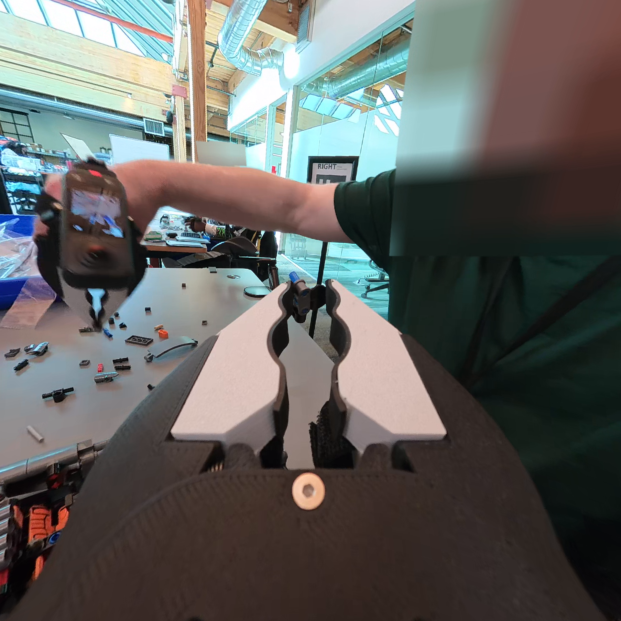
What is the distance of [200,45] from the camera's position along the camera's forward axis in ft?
10.070

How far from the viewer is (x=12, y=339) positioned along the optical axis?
1.141ft

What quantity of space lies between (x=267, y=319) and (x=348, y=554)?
0.244ft

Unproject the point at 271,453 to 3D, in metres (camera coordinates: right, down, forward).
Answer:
(-0.034, 0.123, 0.225)

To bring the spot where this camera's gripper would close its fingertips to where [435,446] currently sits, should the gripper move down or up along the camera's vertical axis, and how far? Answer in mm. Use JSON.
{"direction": "down", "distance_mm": 47}

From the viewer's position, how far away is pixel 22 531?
0.144m

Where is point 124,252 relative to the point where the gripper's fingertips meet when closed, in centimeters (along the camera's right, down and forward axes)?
(-15.8, -3.3, 6.9)

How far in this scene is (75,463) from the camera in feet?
0.596

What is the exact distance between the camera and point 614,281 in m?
0.229

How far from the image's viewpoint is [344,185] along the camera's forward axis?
43.7 centimetres

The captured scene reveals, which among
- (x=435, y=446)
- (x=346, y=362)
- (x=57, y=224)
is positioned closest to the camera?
(x=435, y=446)

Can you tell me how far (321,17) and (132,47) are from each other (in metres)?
4.066

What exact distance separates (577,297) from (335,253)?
4.332m

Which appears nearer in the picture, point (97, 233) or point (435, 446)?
point (435, 446)

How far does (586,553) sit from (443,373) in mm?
354

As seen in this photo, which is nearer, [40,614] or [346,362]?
[40,614]

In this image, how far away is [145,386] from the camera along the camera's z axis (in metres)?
0.304

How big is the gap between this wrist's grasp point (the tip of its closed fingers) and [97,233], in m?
0.192

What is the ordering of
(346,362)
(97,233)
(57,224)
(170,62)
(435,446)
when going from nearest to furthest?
(435,446)
(346,362)
(97,233)
(57,224)
(170,62)

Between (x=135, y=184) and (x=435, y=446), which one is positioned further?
(x=135, y=184)

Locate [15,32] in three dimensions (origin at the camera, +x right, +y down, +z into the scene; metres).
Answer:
(-4.609, -4.346, 4.073)

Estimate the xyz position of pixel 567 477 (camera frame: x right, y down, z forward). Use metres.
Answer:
(0.244, 0.159, 0.247)

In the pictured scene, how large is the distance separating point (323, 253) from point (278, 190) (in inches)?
33.08

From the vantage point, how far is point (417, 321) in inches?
14.59

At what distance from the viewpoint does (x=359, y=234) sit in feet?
1.452

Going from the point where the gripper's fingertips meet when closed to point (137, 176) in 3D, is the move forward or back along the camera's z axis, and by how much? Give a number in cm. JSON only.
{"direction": "forward", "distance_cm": 15.6}
